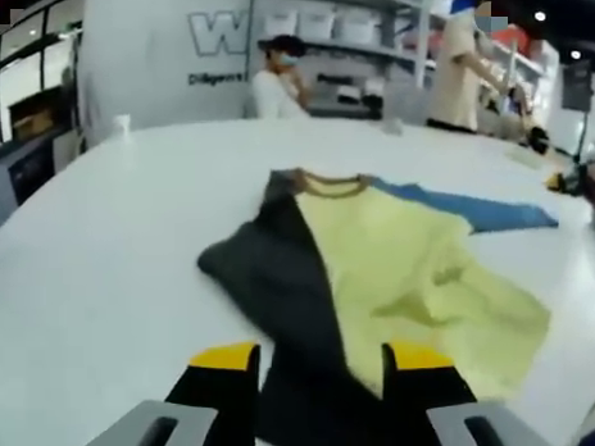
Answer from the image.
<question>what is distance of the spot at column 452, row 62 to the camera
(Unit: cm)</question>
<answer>Its depth is about 110.5 cm.</answer>
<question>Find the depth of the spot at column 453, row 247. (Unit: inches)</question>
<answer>That's 12.0 in.</answer>
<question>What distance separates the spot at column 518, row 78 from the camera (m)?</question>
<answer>2.437 m, roughly.</answer>
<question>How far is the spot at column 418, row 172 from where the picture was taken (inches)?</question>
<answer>22.8 in.</answer>
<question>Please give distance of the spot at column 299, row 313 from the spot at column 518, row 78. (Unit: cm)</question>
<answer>That's roughly 430.6 cm.</answer>
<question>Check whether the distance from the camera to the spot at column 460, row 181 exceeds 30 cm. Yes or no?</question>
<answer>yes</answer>
